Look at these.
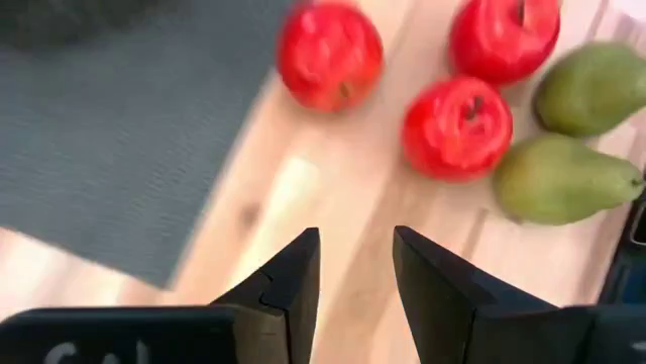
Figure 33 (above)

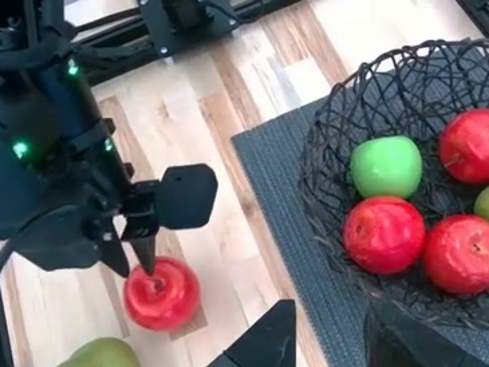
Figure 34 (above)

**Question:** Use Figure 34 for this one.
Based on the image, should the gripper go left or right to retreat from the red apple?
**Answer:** left

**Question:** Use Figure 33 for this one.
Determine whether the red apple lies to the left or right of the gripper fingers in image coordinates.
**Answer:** right

